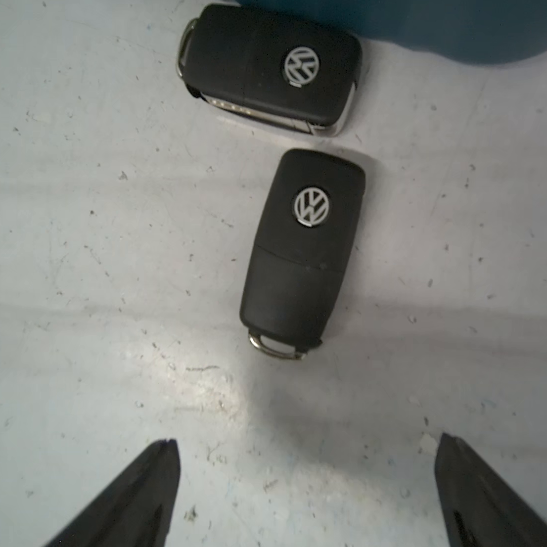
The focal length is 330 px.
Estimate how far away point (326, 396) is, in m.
0.126
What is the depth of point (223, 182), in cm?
13.5
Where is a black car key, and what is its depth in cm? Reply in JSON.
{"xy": [316, 193], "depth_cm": 11.4}
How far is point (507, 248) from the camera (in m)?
0.119
